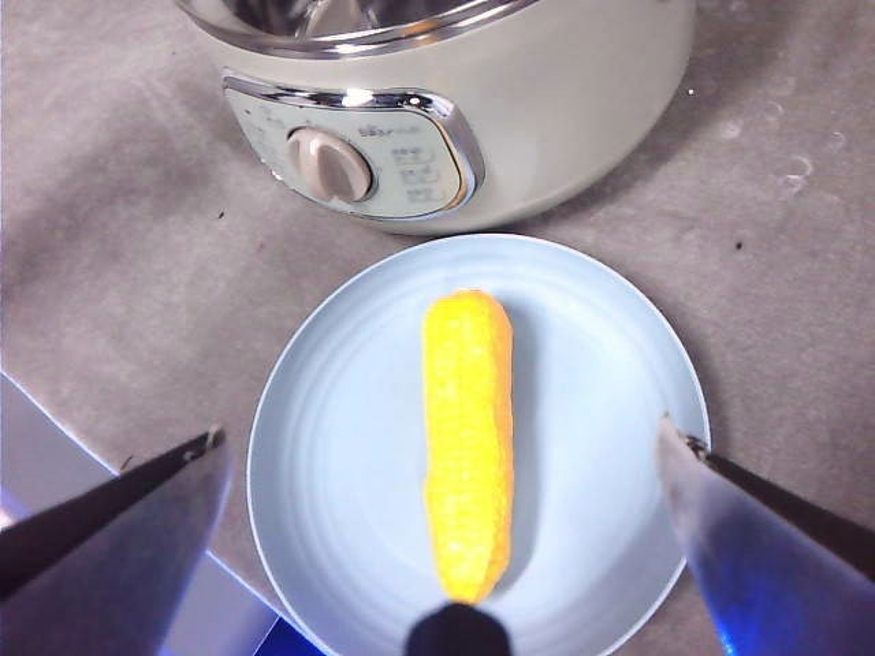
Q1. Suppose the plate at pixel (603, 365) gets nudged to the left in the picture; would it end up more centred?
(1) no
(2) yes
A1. 2

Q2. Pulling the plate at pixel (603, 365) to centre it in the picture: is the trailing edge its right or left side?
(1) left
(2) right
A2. 2

